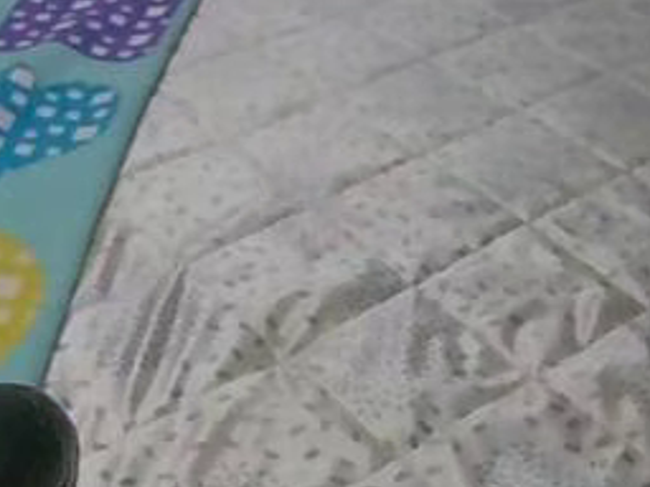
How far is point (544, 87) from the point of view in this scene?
80.2 centimetres

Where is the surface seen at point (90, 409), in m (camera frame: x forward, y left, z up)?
(0.540, 0.124, -0.089)

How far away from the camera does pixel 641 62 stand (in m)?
0.838

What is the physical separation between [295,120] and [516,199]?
0.171m

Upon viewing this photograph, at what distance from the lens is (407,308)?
0.611m

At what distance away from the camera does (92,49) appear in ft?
2.643

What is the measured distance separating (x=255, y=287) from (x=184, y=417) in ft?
0.352

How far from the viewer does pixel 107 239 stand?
64.4 cm

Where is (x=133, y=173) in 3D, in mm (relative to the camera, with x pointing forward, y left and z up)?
(699, 128, 44)

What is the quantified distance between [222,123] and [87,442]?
297 mm

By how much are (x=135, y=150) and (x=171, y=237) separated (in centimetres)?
9.3

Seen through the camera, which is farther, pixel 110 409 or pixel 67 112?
pixel 67 112

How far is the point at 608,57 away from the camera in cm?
84.3

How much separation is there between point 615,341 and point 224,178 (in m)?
0.276

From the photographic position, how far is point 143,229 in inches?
25.79

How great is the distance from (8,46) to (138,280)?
27.7 cm

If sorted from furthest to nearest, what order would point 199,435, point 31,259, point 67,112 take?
point 67,112, point 31,259, point 199,435

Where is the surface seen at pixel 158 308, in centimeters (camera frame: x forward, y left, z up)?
(60.3, 9.7, -3.9)

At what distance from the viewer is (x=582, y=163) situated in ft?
2.388

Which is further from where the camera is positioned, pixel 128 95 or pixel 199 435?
pixel 128 95

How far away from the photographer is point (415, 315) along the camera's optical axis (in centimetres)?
60.6

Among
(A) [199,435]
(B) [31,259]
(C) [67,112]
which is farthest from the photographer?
(C) [67,112]
